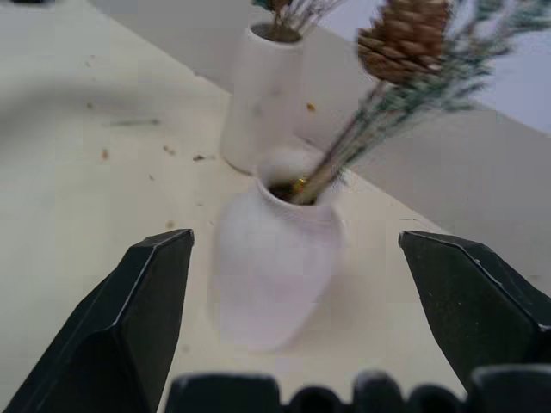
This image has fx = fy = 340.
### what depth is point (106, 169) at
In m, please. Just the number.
0.340

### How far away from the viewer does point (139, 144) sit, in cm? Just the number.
37.7

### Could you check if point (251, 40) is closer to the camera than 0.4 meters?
Yes.

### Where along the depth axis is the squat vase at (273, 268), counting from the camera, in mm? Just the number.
176

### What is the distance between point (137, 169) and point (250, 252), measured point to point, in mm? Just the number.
221

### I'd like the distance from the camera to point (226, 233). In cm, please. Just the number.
18.8

